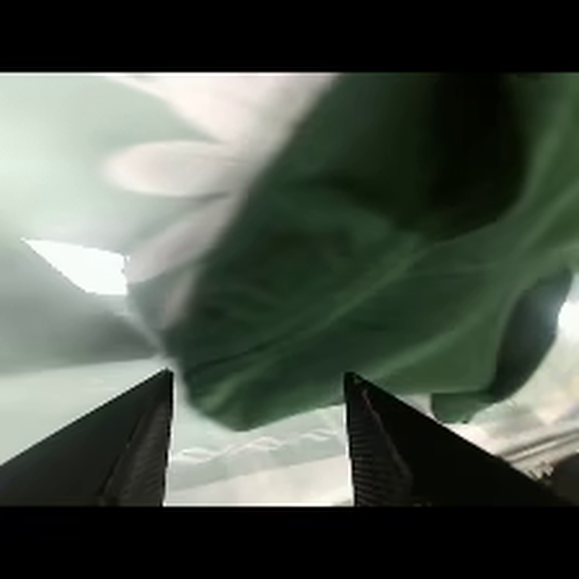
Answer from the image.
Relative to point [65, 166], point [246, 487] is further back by 13.3 cm.
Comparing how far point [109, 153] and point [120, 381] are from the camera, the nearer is point [109, 153].
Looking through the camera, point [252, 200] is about 14.8 cm away.
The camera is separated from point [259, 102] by 13.1 cm.
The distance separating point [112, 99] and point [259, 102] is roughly 3.3 cm.
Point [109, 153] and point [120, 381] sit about 6.7 cm from each other.
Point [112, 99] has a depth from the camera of 11.3 cm.
